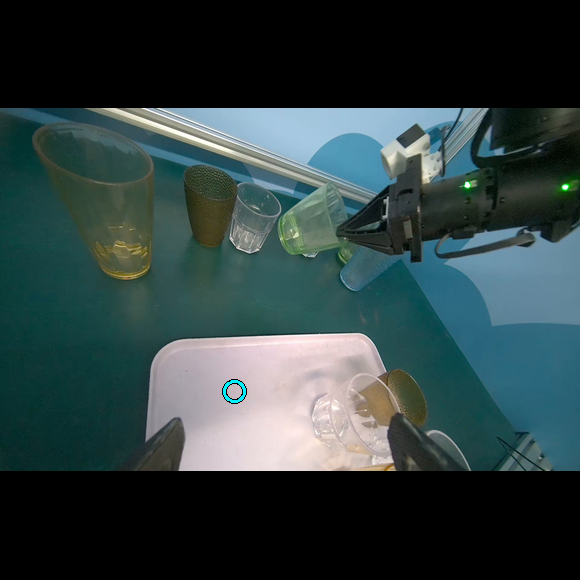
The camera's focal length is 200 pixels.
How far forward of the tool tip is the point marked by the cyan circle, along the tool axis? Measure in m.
0.128

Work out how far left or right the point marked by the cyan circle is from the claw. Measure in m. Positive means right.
-0.063

